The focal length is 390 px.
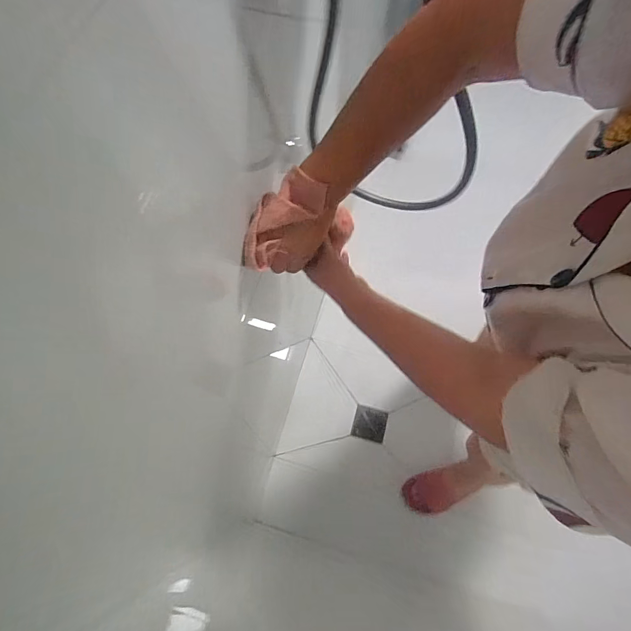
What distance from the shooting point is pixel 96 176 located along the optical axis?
3.036 ft

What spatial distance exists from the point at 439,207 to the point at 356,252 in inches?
6.66

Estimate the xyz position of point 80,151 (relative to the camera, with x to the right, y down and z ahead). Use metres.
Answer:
(-0.521, -0.363, 0.869)

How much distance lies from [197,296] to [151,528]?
64.4cm

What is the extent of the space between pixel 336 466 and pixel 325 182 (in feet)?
3.129

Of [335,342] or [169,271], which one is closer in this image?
[169,271]

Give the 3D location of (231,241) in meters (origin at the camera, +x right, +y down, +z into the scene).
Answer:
(-0.257, -0.225, 1.196)

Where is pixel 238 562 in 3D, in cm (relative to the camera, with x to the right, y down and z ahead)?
(-19.8, 63.7, 101.2)

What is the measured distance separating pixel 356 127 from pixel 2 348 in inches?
40.06

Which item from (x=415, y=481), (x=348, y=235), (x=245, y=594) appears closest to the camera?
(x=348, y=235)

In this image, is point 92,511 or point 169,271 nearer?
point 92,511

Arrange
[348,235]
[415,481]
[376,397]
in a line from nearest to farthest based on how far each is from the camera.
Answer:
1. [348,235]
2. [415,481]
3. [376,397]

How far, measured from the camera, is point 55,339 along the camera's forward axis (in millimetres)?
1042

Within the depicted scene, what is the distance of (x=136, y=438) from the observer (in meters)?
1.100

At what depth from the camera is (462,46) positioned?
1.061 ft

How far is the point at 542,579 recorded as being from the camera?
1.044 m

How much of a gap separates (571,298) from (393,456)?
984mm

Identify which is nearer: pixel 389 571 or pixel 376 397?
pixel 389 571

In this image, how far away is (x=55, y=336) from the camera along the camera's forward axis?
41.03 inches

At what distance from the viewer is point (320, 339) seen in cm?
130.5

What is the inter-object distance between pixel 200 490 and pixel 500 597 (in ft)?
2.732

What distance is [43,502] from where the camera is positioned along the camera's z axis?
36.50 inches

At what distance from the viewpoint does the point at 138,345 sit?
1169 millimetres
